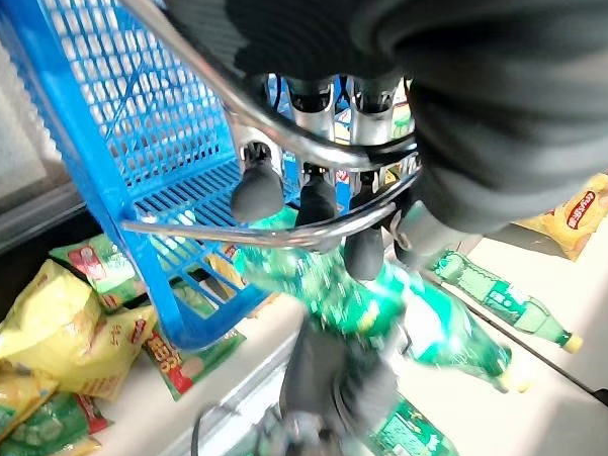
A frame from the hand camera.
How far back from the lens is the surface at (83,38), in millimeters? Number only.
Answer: 316
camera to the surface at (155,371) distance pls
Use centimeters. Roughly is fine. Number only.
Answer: 54
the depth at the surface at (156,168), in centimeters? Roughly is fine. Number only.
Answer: 44
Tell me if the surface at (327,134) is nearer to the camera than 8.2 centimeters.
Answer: No
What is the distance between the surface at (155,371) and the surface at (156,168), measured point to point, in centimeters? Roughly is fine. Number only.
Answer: 34
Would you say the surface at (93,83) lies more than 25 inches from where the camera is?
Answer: No
